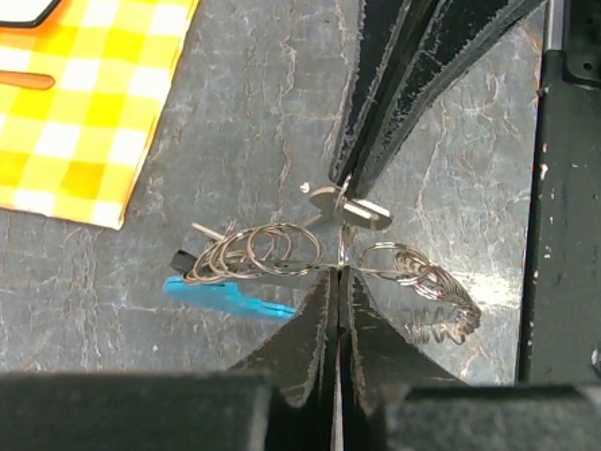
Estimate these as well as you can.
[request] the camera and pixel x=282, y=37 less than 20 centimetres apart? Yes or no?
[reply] No
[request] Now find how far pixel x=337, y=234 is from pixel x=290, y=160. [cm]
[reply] 6.0 centimetres
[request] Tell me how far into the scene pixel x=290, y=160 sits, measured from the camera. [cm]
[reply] 35.6 centimetres
